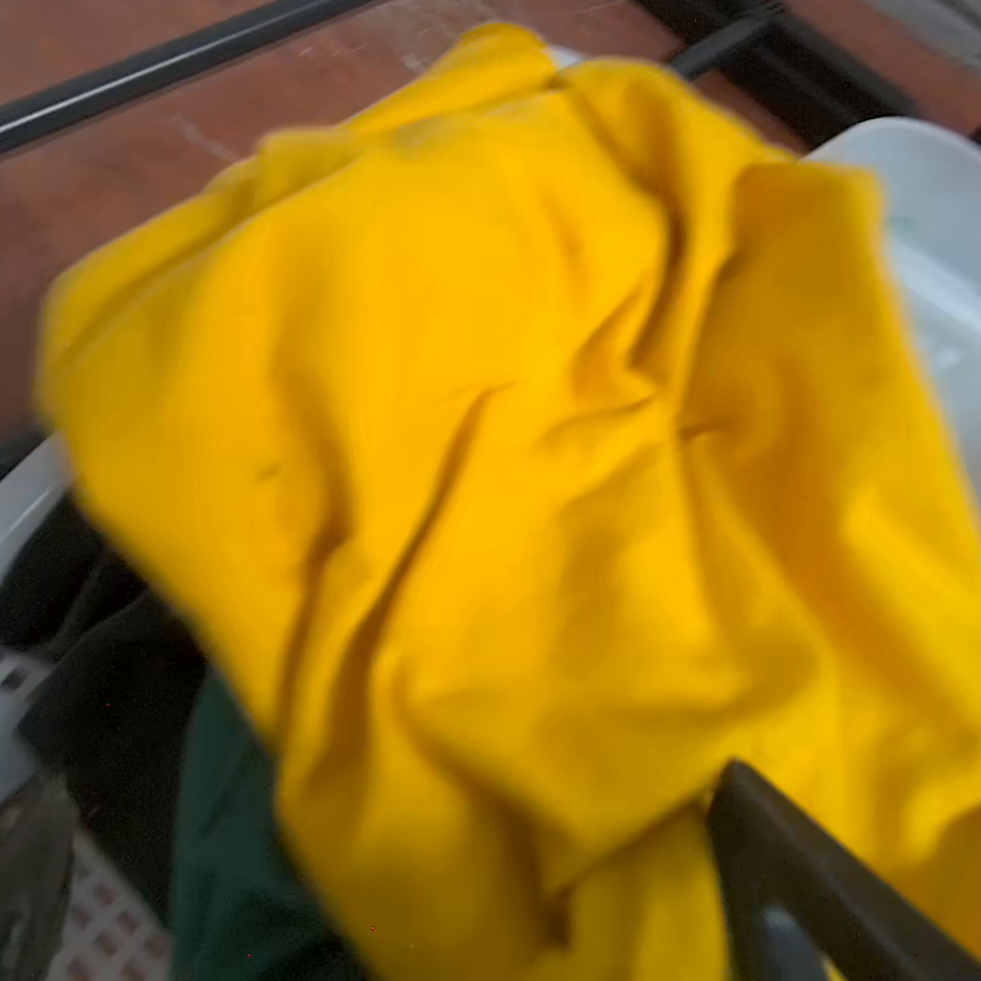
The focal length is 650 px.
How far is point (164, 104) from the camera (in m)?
0.385
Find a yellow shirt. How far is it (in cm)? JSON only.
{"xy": [490, 411], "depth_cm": 13.1}
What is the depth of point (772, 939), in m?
0.080
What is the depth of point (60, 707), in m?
0.174
